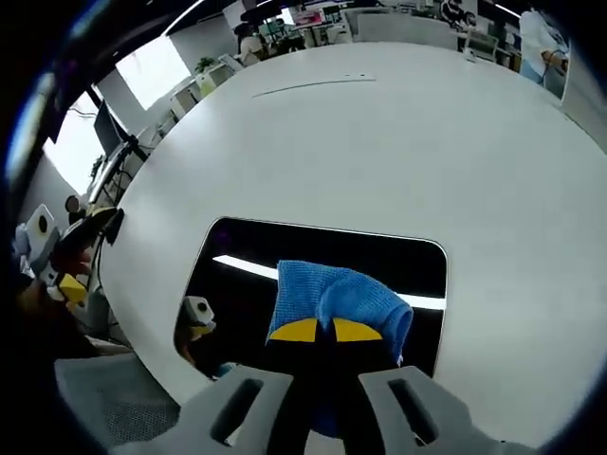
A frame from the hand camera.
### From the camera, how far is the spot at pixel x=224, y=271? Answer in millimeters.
About 174 millimeters.

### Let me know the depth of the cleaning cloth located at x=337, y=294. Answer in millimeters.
About 111 millimeters.

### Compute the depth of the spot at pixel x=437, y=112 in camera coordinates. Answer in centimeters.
About 21.6 centimeters.

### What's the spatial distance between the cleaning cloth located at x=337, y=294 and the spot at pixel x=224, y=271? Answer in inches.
About 4.6 inches.

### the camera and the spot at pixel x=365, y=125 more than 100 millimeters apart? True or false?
True.

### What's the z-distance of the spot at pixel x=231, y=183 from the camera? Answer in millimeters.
About 240 millimeters.

